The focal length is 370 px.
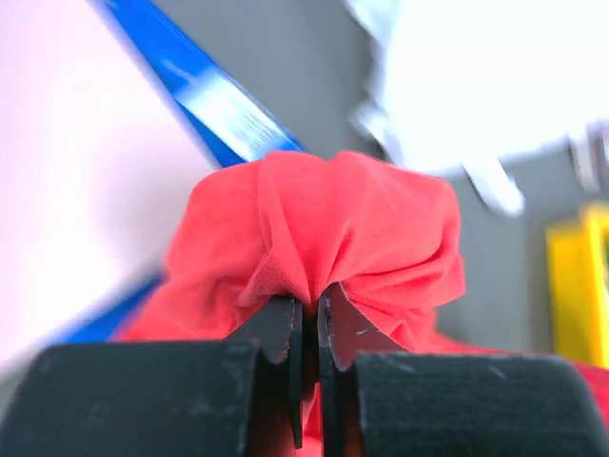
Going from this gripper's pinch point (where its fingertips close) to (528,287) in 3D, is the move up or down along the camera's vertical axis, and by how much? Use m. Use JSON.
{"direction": "down", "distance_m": 0.046}

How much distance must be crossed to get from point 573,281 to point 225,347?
46.7cm

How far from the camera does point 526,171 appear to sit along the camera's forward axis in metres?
0.45

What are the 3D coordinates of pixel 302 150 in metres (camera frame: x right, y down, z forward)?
(-0.007, -0.071, 0.339)

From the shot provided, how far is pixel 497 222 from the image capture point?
1.368 feet

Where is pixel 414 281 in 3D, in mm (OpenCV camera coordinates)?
(42, 21, 149)

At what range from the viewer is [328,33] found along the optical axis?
1.272 feet

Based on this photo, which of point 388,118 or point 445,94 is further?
point 388,118

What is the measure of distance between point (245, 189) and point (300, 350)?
0.282 ft

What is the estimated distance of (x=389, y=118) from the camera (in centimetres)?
35.4

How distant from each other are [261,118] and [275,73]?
0.199 feet

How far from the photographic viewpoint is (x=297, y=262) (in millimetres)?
112

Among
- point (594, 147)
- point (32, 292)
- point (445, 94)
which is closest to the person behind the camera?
point (32, 292)

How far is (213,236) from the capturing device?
0.14m

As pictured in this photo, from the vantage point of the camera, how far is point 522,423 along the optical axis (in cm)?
3.0

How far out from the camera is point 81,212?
0.25 m

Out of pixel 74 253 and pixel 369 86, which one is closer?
pixel 74 253

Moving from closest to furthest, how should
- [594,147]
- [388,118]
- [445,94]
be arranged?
[445,94]
[388,118]
[594,147]

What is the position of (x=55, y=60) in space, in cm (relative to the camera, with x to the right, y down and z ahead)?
(-18.0, -12.0, 26.1)

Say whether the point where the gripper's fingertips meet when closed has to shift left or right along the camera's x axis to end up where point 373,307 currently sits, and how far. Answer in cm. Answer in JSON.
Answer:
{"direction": "right", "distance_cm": 2.3}

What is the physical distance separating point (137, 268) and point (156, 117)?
0.11 meters

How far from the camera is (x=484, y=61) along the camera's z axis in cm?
28.1

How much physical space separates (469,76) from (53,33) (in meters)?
0.31

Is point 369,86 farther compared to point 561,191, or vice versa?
point 561,191

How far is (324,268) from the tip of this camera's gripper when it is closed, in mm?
37

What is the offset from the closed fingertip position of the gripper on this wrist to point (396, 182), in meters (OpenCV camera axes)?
(0.034, -0.038, 0.002)

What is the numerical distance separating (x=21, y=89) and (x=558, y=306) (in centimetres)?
53.3
